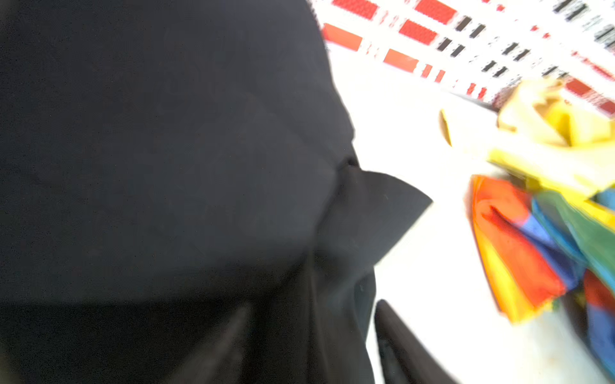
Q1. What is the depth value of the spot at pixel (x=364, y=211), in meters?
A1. 0.120 meters

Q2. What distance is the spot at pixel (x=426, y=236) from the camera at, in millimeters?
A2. 230 millimeters

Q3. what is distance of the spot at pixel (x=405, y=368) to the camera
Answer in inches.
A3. 2.4 inches

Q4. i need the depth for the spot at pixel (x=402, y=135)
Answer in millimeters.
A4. 279 millimeters

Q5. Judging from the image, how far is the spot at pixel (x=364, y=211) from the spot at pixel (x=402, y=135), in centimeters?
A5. 19.7 centimeters

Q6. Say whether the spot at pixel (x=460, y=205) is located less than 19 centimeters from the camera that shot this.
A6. no

